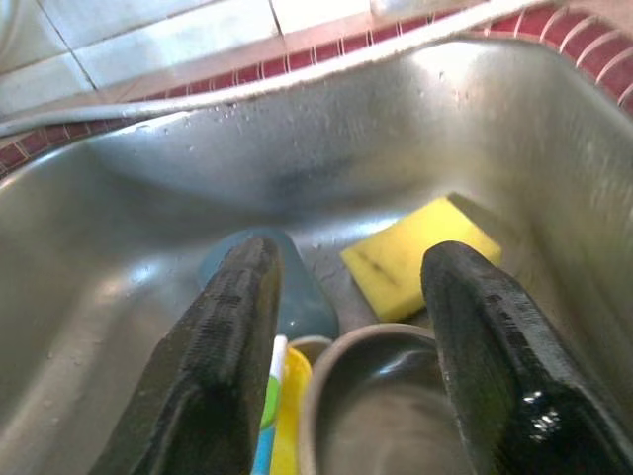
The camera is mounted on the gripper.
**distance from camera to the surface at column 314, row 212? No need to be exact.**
0.33 metres

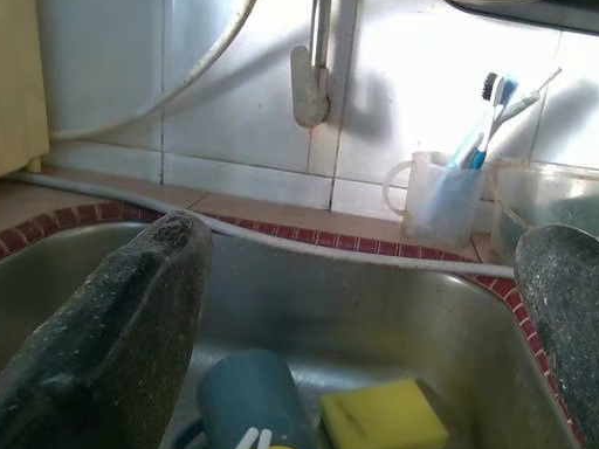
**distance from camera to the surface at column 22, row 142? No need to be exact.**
0.46 metres

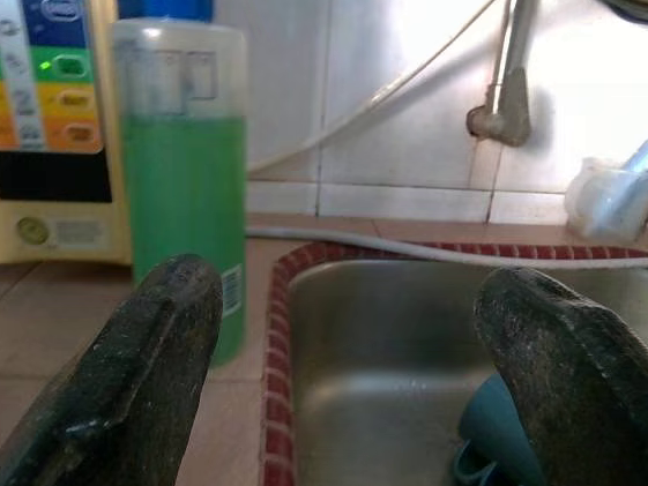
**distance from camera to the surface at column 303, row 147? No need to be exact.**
0.45 metres

